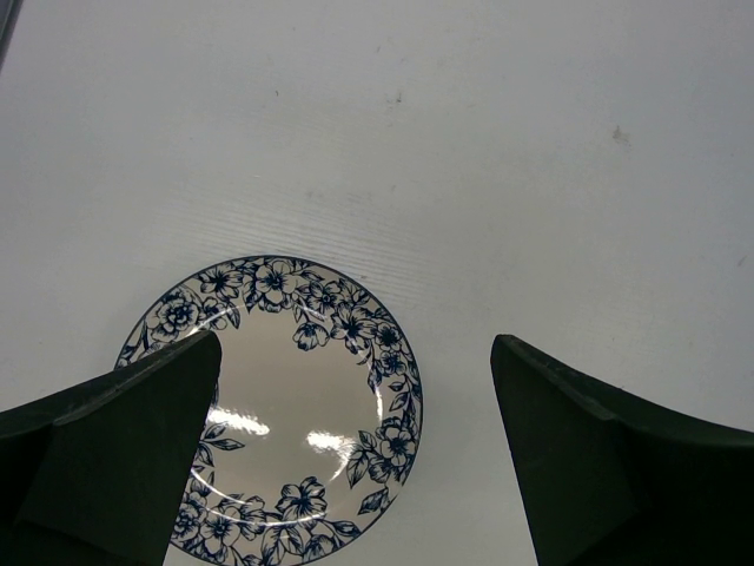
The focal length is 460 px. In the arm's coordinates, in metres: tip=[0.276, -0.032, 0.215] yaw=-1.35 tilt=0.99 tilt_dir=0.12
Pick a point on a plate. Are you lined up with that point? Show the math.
Plate: at (304, 456)
Where the gripper would land if lowered straight down: (325, 338)
Offset right in the image ≈ -0.015 m
Offset up in the image ≈ -0.087 m
Image right, in the arm's axes = (cos(yaw), sin(yaw)) = (cos(-1.35), sin(-1.35)) = (0.219, -0.976)
Image up, in the arm's axes = (-sin(yaw), cos(yaw)) = (0.976, 0.219)
Move = offset right × image right + offset up × image up = -0.015 × (0.219, -0.976) + (-0.087) × (0.976, 0.219) = (-0.088, -0.004) m
Target = tip + move = (0.276, -0.032) + (-0.088, -0.004) = (0.188, -0.036) m
Distance to move = √((-0.088)² + (-0.004)²) = 0.088 m
Lined up (within 0.02 m)? 0.088 ≥ 0.02, so no
